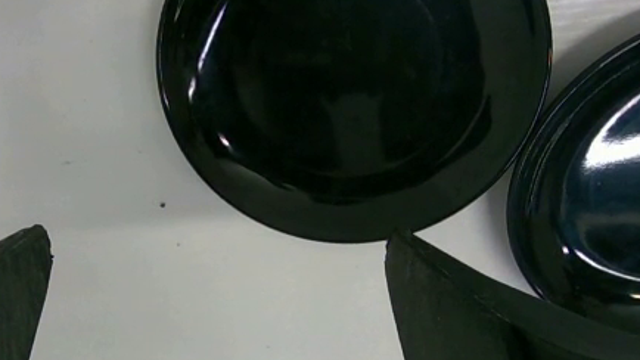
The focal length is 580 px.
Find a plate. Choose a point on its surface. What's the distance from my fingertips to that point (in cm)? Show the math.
Where the fingertips would meet: pixel (216, 242), depth ≈ 14.9 cm
Plate: pixel (357, 37), depth ≈ 23.3 cm
Ahead = object depth − fingertip depth = 23.3 − 14.9 = 8.4 cm
Right of the fingertips ≈ 5.3 cm
Down from the fingertips ≈ -7.2 cm
Distance = √(ahead² + right² + down²) = √(8.4² + 5.3² + (-7.2)²) = 12.3 cm
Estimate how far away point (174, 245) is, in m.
0.294
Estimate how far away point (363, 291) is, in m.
0.287
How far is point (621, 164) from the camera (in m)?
0.233
